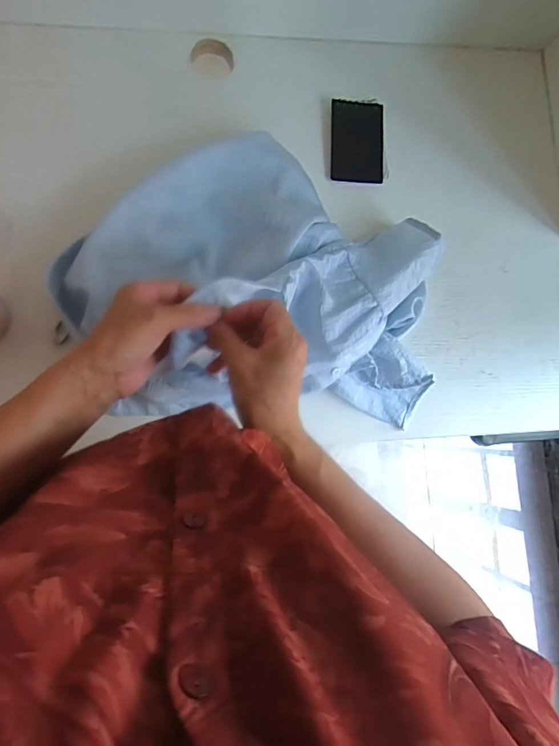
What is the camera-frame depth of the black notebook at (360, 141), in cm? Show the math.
Edges: (359, 101), (357, 183)
Physical span across the line of sight: about 10.6 cm
Apparent span = sqrt((359 - 357)^2 + (183 - 101)^2) = 82 px
Focal length: about 460 px
Depth = focal length * physical span / apparent span = 460 * 10.6 / 82 = 59.5 cm
